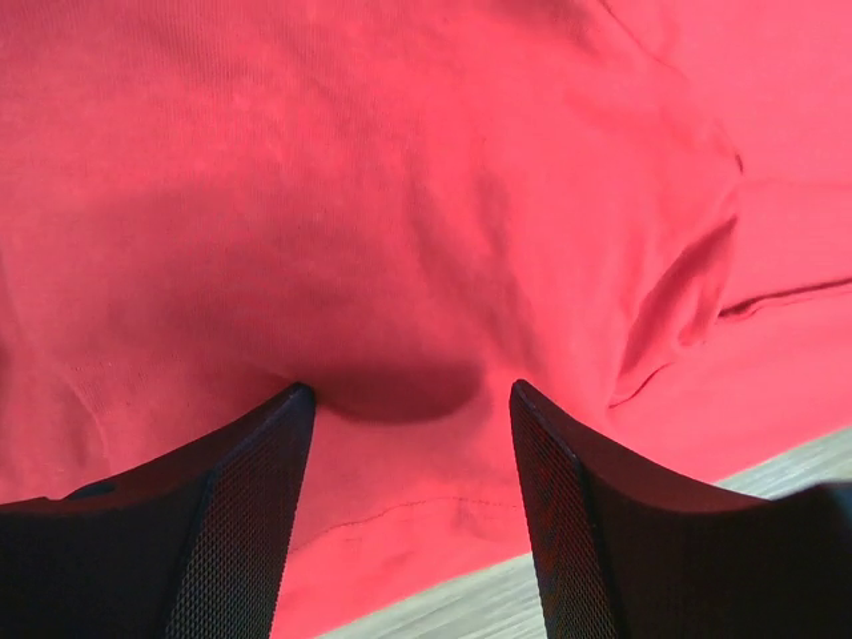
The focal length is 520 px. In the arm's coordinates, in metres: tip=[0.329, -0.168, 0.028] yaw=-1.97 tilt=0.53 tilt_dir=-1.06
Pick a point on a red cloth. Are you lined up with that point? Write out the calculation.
Red cloth: at (404, 207)
Where the gripper would land: (397, 374)
Gap right in the picture ≈ 0.005 m
Gap up in the picture ≈ 0.050 m
Picture right, in the arm's axes = (cos(yaw), sin(yaw)) = (cos(-1.97), sin(-1.97)) = (-0.389, -0.921)
Picture up, in the arm's axes = (-sin(yaw), cos(yaw)) = (0.921, -0.389)
Move = gap right × picture right + gap up × picture up = 0.005 × (-0.389, -0.921) + 0.050 × (0.921, -0.389) = (0.044, -0.024) m
Goal = tip + move = (0.329, -0.168) + (0.044, -0.024) = (0.373, -0.192) m
Distance to move = √(0.044² + (-0.024)²) = 0.050 m
Lined up (within 0.02 m)? 0.050 ≥ 0.02, so no
